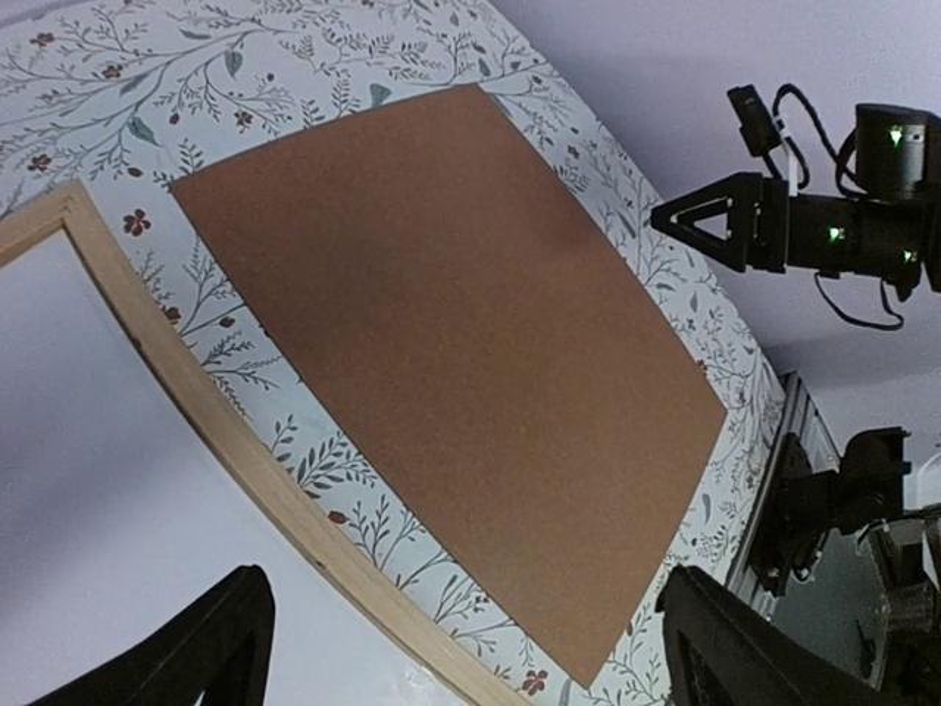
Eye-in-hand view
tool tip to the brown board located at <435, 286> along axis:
24.2 centimeters
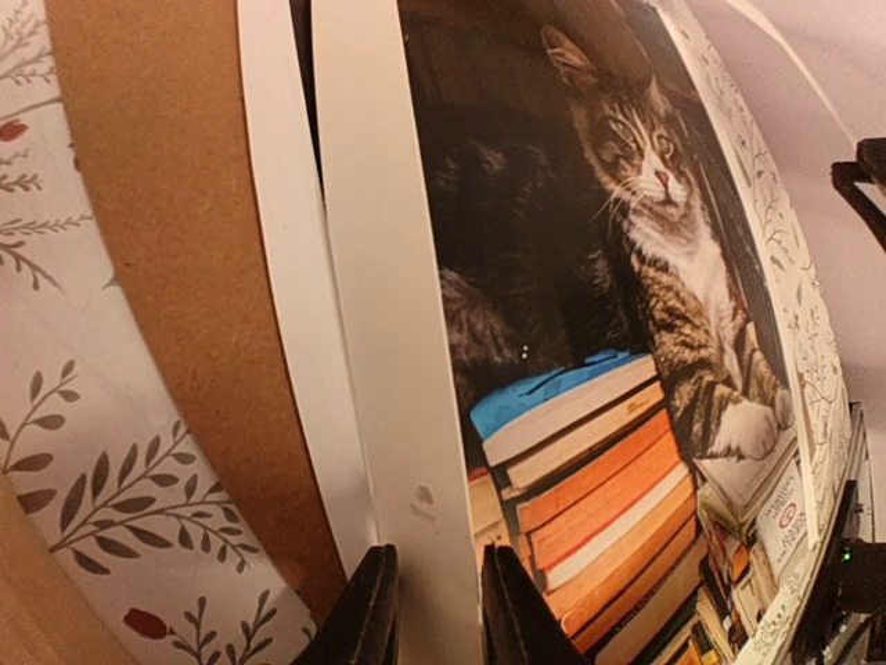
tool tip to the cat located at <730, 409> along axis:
9.2 centimeters
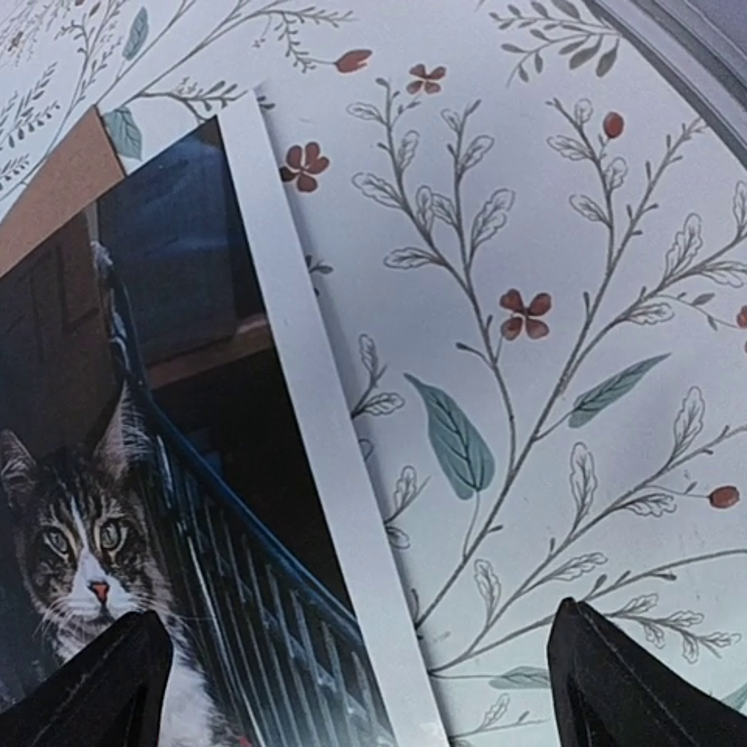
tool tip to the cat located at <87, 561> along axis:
6.9 centimeters
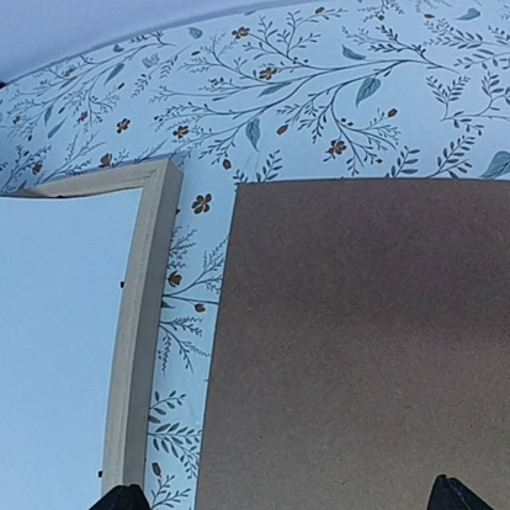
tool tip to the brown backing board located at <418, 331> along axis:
14.3 centimeters
